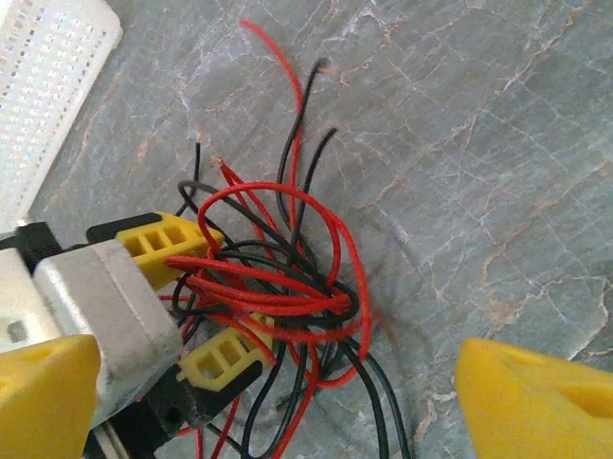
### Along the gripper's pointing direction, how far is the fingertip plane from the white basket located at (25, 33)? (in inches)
Close to 11.4 inches.

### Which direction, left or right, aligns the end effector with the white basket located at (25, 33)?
From what I can see, left.

